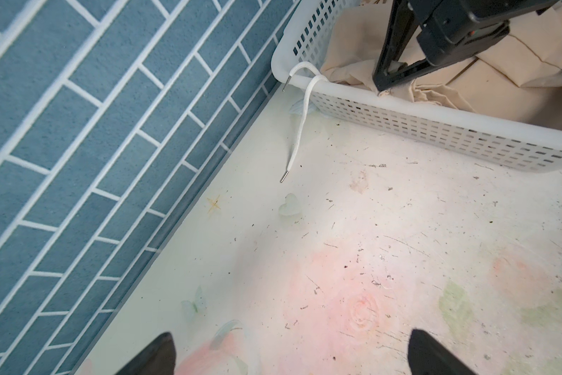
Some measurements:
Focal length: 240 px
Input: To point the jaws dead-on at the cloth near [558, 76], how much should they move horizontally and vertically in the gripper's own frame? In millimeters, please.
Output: right by 283; up by 86
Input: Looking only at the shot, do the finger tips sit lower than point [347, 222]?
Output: yes
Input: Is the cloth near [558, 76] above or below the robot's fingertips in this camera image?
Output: above
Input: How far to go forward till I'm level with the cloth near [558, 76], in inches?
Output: 8
